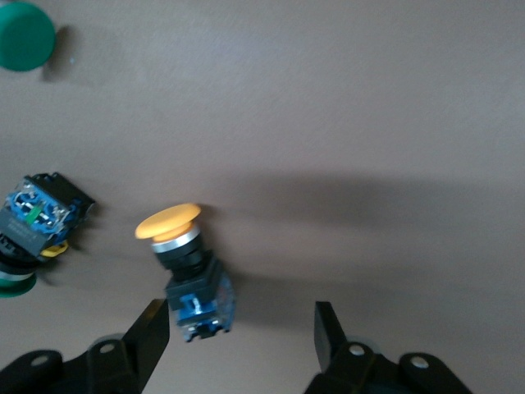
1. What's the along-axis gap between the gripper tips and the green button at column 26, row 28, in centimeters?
About 2.3 centimeters
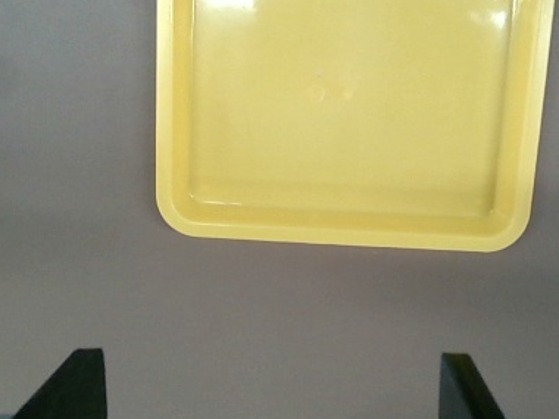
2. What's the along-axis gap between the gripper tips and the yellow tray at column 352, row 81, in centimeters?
About 36.4 centimeters
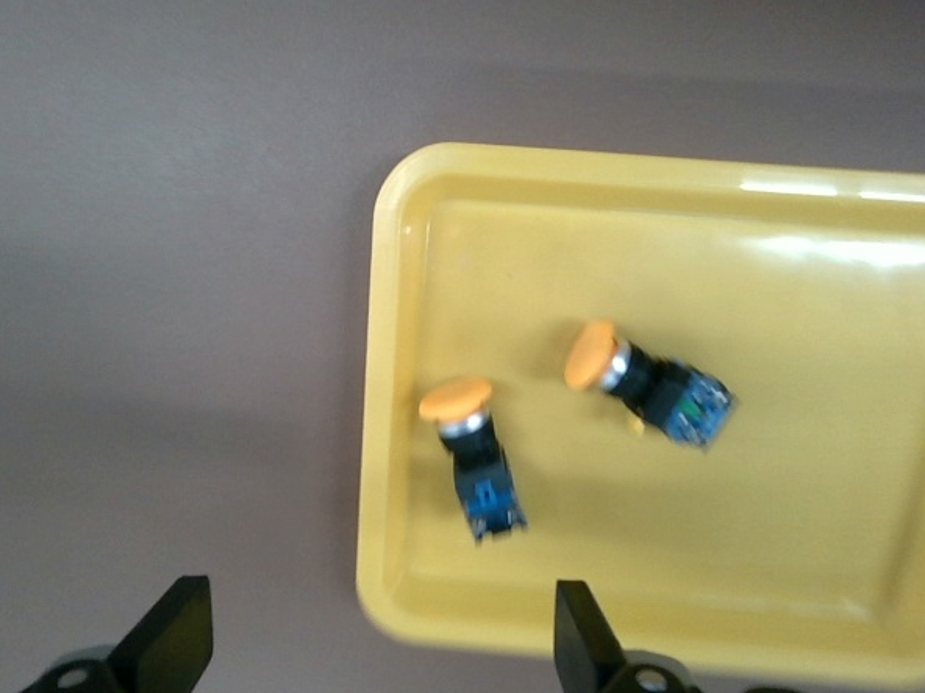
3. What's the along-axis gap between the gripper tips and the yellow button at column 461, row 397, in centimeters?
About 15.1 centimeters
